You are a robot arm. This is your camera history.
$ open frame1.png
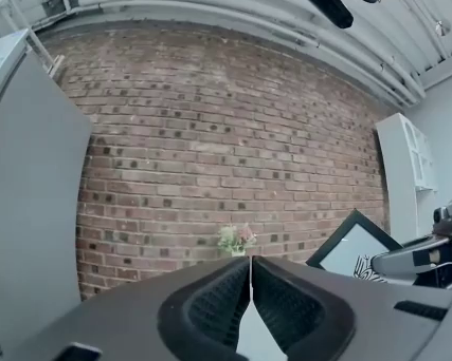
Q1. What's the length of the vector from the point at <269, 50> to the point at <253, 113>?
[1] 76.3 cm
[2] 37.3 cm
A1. 1

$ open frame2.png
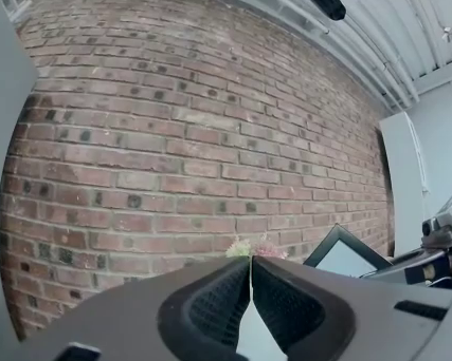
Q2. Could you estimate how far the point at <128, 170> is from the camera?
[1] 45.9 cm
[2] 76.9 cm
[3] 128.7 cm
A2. 1

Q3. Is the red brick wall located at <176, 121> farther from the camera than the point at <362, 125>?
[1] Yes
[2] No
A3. 2

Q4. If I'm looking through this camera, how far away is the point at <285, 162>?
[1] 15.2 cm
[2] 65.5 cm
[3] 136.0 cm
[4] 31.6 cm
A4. 2

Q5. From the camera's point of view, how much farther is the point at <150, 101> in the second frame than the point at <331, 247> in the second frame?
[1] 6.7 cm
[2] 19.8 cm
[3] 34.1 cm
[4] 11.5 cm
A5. 3

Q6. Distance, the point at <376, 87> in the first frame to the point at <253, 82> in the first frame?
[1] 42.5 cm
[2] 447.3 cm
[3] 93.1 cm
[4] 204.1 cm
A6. 4

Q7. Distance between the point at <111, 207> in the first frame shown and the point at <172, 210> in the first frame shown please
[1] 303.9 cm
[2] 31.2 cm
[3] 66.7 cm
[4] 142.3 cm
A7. 2

